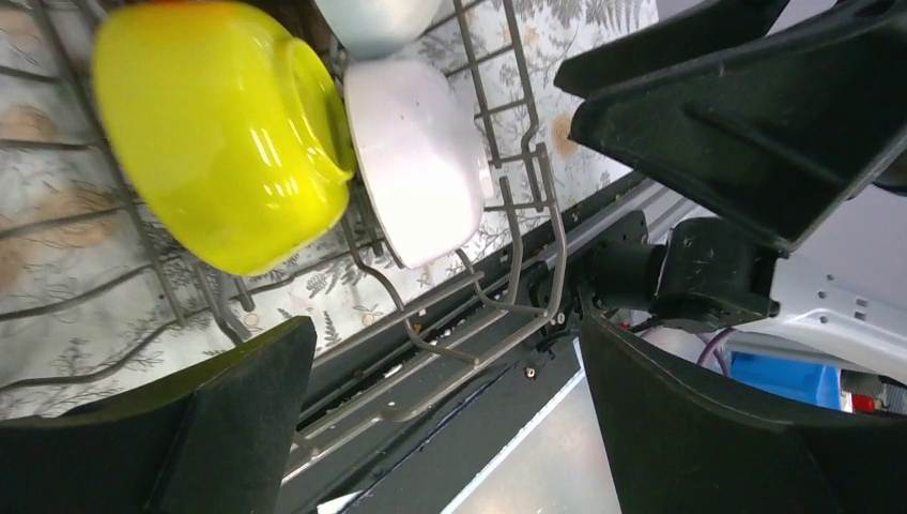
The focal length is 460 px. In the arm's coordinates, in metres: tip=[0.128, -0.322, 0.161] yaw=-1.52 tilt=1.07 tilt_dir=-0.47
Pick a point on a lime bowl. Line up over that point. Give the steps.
Lime bowl: at (219, 129)
Going straight down, the gripper lands at: (278, 293)
Gap right in the image ≈ -0.057 m
Gap up in the image ≈ 0.062 m
Image right, in the arm's axes = (cos(yaw), sin(yaw)) = (cos(-1.52), sin(-1.52)) = (0.051, -0.999)
Image up, in the arm's axes = (-sin(yaw), cos(yaw)) = (0.999, 0.051)
Move = gap right × image right + gap up × image up = -0.057 × (0.051, -0.999) + 0.062 × (0.999, 0.051) = (0.059, 0.060) m
Goal = tip + move = (0.128, -0.322) + (0.059, 0.060) = (0.187, -0.262) m
Distance to move = √(0.059² + 0.060²) = 0.084 m
Lined up to begin with (within 0.02 m)? 0.084 ≥ 0.02, so no
